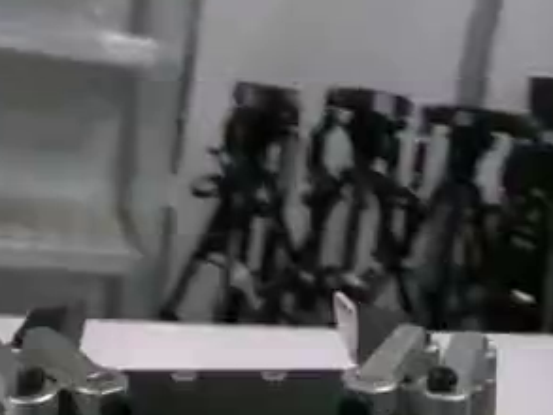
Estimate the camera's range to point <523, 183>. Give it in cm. The camera is 170.5 cm from point <523, 183>.
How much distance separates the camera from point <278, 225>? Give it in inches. I'd say 46.7 in.
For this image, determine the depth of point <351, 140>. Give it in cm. Looks like 142.6 cm.
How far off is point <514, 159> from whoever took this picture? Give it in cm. Estimated at 176.5 cm.
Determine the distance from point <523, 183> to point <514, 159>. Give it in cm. Close to 9.0 cm.
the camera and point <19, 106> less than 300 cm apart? Yes.
